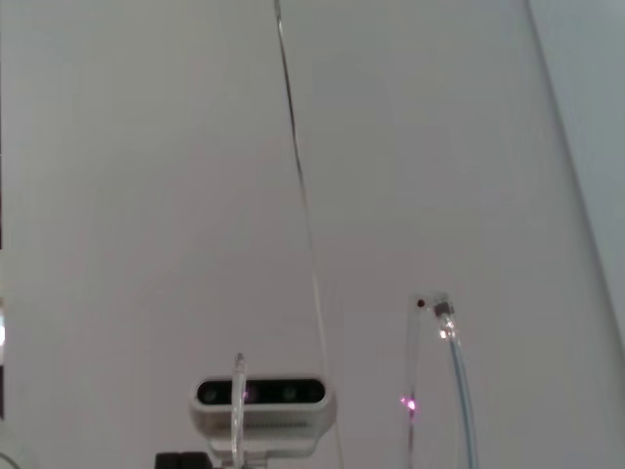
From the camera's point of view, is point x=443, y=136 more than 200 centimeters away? no
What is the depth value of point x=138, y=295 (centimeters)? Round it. About 75 centimeters.
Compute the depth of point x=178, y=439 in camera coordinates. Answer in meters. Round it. Estimated at 0.71 meters.
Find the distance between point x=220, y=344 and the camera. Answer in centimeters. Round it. Estimated at 74 centimeters.
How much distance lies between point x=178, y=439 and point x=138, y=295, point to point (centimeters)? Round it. Just about 18 centimeters.
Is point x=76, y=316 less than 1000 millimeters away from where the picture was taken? yes
